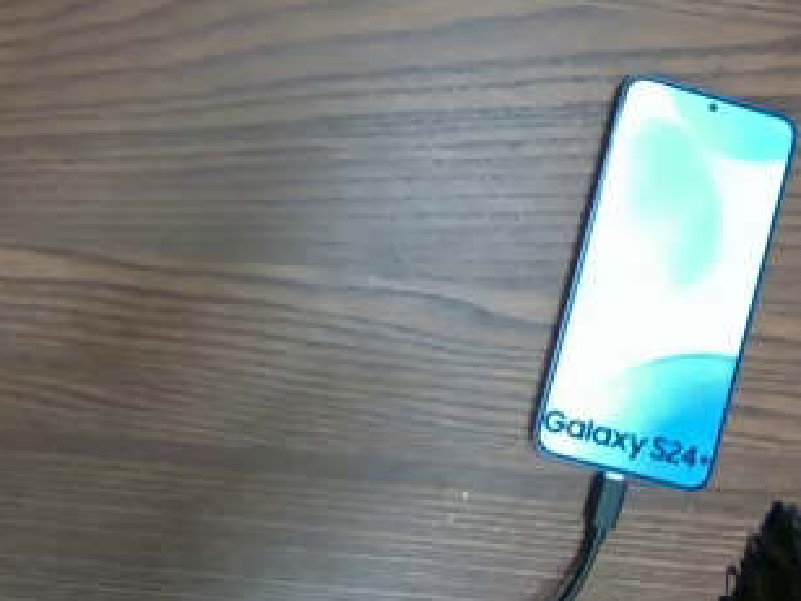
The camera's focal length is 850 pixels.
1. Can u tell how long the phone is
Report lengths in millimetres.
Maybe 156 mm.
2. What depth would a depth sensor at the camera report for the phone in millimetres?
340 mm from the camera.
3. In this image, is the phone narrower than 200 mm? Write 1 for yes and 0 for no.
1
